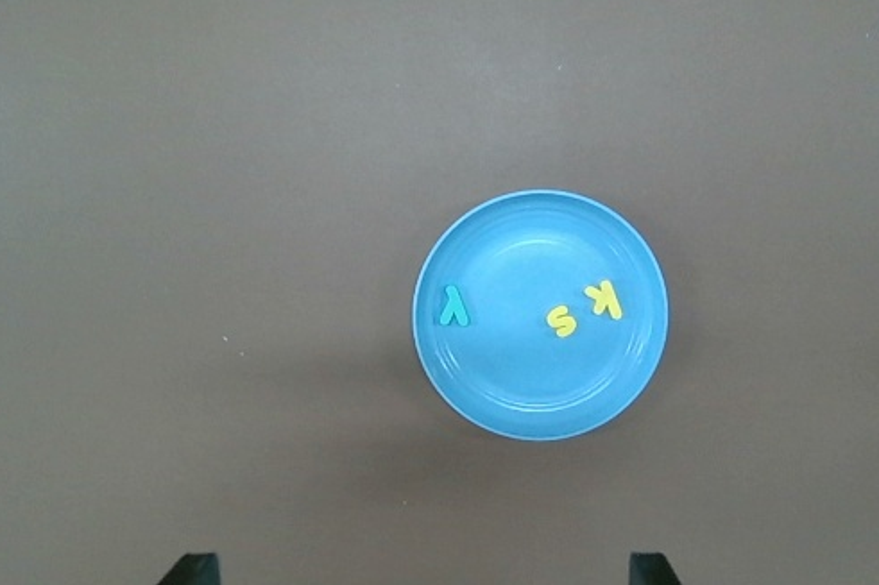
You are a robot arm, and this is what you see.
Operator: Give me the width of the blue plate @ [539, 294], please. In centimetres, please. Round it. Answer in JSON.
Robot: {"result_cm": 20}
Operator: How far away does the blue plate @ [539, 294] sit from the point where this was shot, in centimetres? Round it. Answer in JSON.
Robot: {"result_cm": 55}
